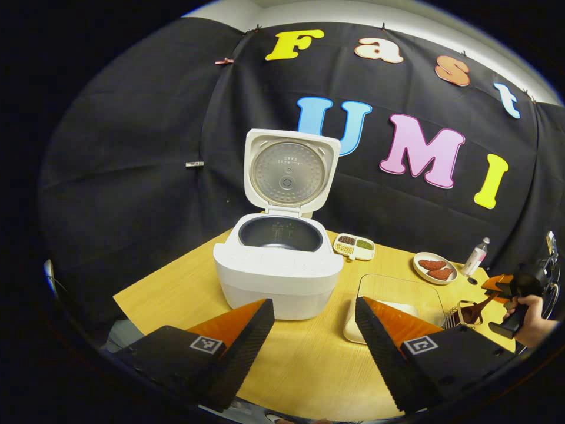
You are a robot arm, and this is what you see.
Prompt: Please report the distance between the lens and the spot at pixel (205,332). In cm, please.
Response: 8.6 cm

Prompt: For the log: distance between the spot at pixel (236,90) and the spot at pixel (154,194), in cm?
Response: 71.0 cm

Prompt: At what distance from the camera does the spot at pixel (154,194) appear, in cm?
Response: 74.5 cm

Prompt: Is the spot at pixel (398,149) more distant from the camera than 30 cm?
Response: Yes

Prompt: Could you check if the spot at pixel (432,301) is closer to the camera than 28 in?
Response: Yes

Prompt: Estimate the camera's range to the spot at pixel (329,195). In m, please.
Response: 0.790 m

